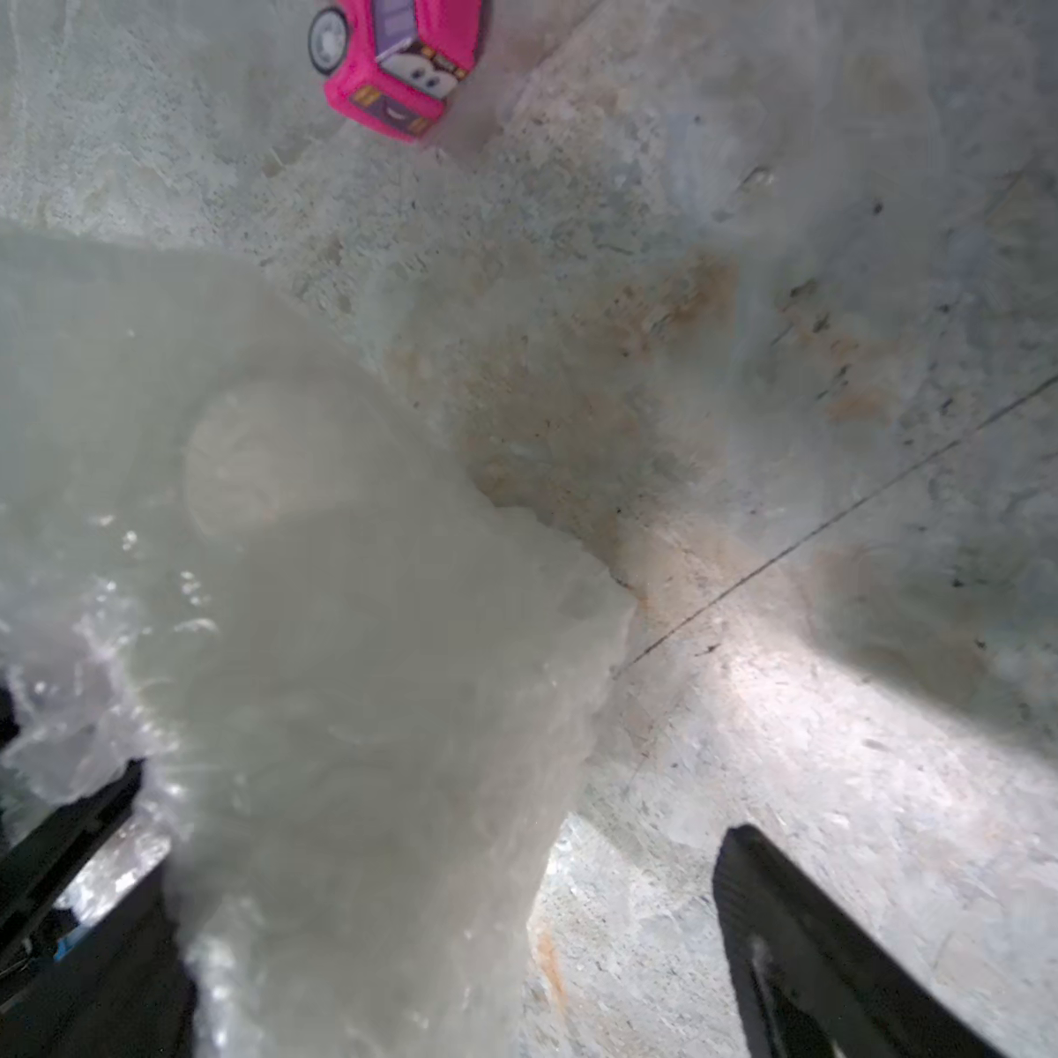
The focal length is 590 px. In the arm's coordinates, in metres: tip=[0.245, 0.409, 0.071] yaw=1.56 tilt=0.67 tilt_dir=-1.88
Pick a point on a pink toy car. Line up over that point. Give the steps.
Pink toy car: at (398, 64)
Going straight down, the gripper lands at: (620, 689)
Offset right in the picture ≈ -0.048 m
Offset up in the picture ≈ 0.125 m
Picture right, in the arm's axes = (cos(yaw), sin(yaw)) = (cos(1.56), sin(1.56)) = (0.011, 1.000)
Picture up, in the arm's axes = (-sin(yaw), cos(yaw)) = (-1.000, 0.011)
Move = offset right × picture right + offset up × picture up = -0.048 × (0.011, 1.000) + 0.125 × (-1.000, 0.011) = (-0.126, -0.047) m
New position = tip + move = (0.245, 0.409) + (-0.126, -0.047) = (0.119, 0.362) m
Length of the move = √((-0.126)² + (-0.047)²) = 0.134 m
Lined up before the move (within 0.02 m)? 0.134 ≥ 0.02, so no
